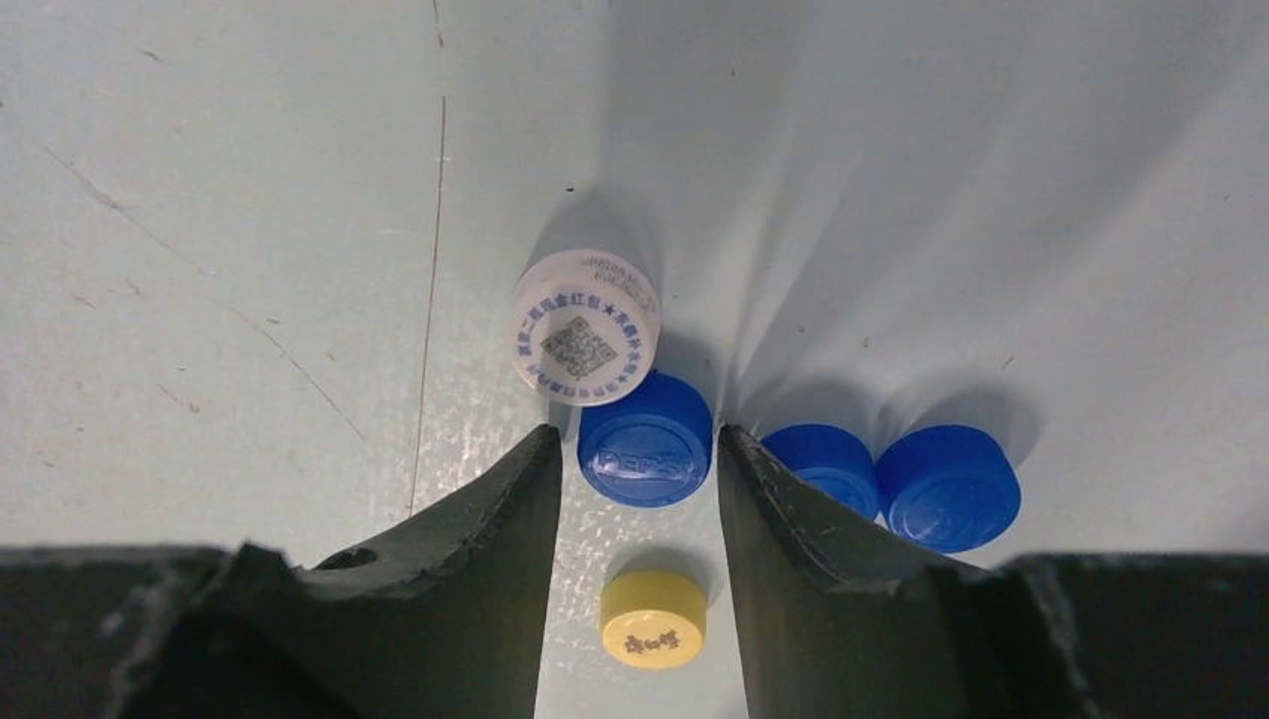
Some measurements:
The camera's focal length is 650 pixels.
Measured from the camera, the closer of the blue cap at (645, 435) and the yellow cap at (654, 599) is the blue cap.
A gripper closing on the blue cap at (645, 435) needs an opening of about 0.030m.
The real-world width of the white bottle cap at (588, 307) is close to 0.028m.
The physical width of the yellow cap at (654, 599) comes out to 0.028m.
